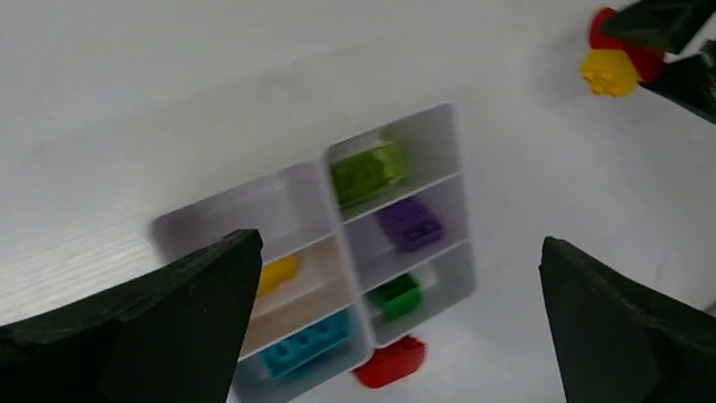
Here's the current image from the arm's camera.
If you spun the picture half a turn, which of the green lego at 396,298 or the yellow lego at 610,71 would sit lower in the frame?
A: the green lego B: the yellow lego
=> B
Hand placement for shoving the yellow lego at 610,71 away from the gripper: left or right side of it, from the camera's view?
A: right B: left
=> B
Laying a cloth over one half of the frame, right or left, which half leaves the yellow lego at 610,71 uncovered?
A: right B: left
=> B
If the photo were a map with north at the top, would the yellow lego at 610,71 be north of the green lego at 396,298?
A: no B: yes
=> B
